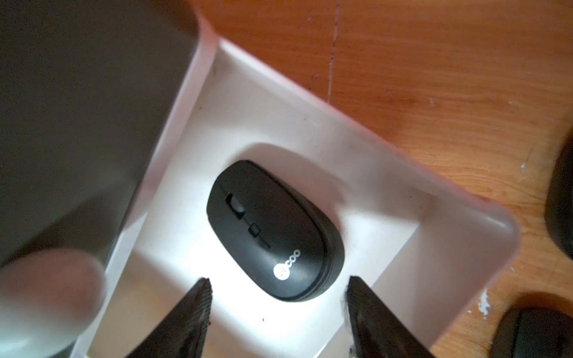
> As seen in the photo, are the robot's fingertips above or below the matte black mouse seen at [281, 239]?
In the photo, the robot's fingertips are below the matte black mouse seen at [281, 239].
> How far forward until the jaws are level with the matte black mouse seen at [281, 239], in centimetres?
2.6 cm along the approach axis.
